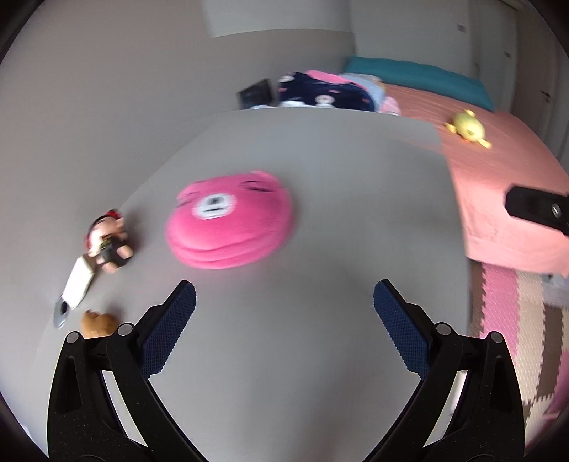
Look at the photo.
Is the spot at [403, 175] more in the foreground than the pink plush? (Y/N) N
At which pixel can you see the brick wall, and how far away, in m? not visible
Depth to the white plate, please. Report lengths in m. not found
